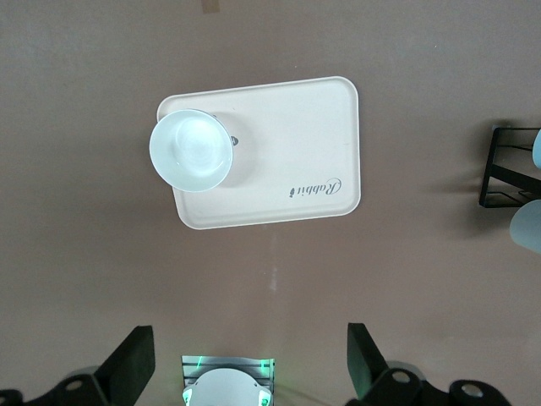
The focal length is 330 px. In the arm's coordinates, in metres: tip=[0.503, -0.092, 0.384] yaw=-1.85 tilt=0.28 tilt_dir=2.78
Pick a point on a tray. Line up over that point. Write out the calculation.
Tray: pixel (296, 169)
Where the gripper would land: (271, 157)
Gap right in the picture ≈ 0.040 m
Gap up in the picture ≈ -0.022 m
Picture right, in the arm's axes = (cos(yaw), sin(yaw)) = (cos(-1.85), sin(-1.85)) = (-0.276, -0.961)
Picture up, in the arm's axes = (-sin(yaw), cos(yaw)) = (0.961, -0.276)
Move = gap right × picture right + gap up × picture up = 0.040 × (-0.276, -0.961) + (-0.022) × (0.961, -0.276) = (-0.032, -0.032) m
New position = tip + move = (0.503, -0.092) + (-0.032, -0.032) = (0.471, -0.124) m
Distance to move = √((-0.032)² + (-0.032)²) = 0.045 m
Lined up already (within 0.02 m)? 0.045 ≥ 0.02, so no
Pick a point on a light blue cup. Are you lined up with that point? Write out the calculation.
Light blue cup: pixel (190, 147)
Where the gripper would land: (271, 157)
Gap right in the picture ≈ -0.125 m
Gap up in the picture ≈ 0.020 m
Picture right, in the arm's axes = (cos(yaw), sin(yaw)) = (cos(-1.85), sin(-1.85)) = (-0.276, -0.961)
Picture up, in the arm's axes = (-sin(yaw), cos(yaw)) = (0.961, -0.276)
Move = gap right × picture right + gap up × picture up = -0.125 × (-0.276, -0.961) + 0.020 × (0.961, -0.276) = (0.054, 0.115) m
New position = tip + move = (0.503, -0.092) + (0.054, 0.115) = (0.557, 0.023) m
Distance to move = √(0.054² + 0.115²) = 0.127 m
Lined up (within 0.02 m)? 0.127 ≥ 0.02, so no
